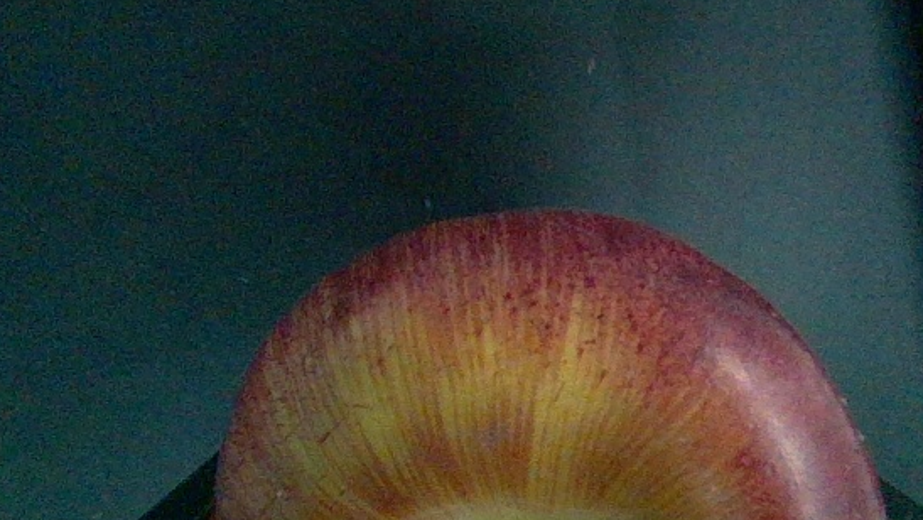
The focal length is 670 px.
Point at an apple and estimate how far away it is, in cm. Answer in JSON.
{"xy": [550, 465], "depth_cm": 6.1}
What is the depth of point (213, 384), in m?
0.256
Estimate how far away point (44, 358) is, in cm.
25.9
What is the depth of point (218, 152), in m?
0.269
